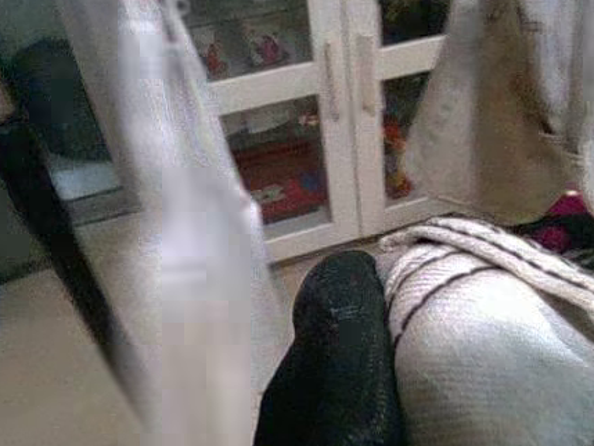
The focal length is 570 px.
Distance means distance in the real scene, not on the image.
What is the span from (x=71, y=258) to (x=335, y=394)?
333 millimetres

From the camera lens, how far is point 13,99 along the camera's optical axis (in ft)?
1.038

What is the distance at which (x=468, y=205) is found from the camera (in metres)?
0.649

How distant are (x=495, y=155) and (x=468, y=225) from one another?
0.543 m

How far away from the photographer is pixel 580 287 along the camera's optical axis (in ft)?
0.218

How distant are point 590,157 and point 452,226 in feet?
1.395

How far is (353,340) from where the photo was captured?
2.64 inches

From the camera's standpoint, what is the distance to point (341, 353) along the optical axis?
65mm

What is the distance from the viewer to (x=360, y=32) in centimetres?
103.7

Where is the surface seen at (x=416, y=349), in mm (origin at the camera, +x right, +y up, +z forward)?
(14, -15, 64)

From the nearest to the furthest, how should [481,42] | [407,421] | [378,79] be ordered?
[407,421] → [481,42] → [378,79]

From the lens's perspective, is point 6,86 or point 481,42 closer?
point 6,86

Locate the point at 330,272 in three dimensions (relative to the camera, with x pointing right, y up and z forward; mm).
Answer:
(5, -7, 81)

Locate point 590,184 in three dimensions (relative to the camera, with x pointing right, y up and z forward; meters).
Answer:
(0.240, 0.031, 0.445)

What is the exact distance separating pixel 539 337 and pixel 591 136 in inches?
17.28

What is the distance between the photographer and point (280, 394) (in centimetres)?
6.8

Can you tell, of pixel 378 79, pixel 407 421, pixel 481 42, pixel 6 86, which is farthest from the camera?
pixel 378 79

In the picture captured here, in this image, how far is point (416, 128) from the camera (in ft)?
2.134

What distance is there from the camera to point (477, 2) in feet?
1.664

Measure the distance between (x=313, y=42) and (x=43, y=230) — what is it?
77.4 cm

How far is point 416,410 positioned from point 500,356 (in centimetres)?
1.1

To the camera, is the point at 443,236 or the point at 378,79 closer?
the point at 443,236
